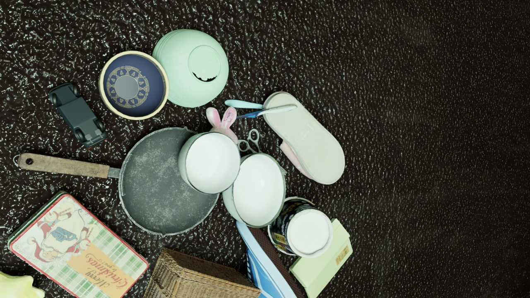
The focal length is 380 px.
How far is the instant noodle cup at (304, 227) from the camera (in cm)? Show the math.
Opposite edges: (267, 227), (332, 227)
Actual span parallel to the image plane ≈ 14.5 cm
Span in pixels = 332 − 267 = 65 px
Distance from the camera = focal length × actual span ÷ span in pixels = 380 × 14.5 ÷ 65 = 84.8 cm
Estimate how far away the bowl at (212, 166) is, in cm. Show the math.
Opposite edges: (177, 162), (240, 162)
Actual span parallel to the image plane ≈ 11.6 cm
Span in pixels = 240 − 177 = 63 px
Distance from the camera = focal length × actual span ÷ span in pixels = 380 × 11.6 ÷ 63 = 70.0 cm
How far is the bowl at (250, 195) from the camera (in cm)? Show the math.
Opposite edges: (254, 153), (254, 227)
Actual span parallel to the image plane ≈ 15.6 cm
Span in pixels = 227 − 153 = 74 px
Distance from the camera = focal length × actual span ÷ span in pixels = 380 × 15.6 ÷ 74 = 80.1 cm
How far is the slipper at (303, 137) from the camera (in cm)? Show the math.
Opposite edges: (267, 98), (339, 178)
Actual span parallel to the image plane ≈ 25.2 cm
Span in pixels = √((339 − 267)² + (178 − 98)²) = 108 px
Distance from the camera = focal length × actual span ÷ span in pixels = 380 × 25.2 ÷ 108 = 88.7 cm
